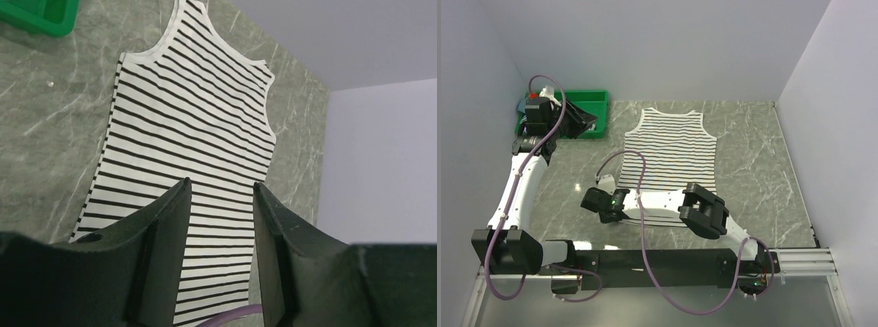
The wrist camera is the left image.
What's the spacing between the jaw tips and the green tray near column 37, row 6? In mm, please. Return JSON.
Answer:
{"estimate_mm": 330}
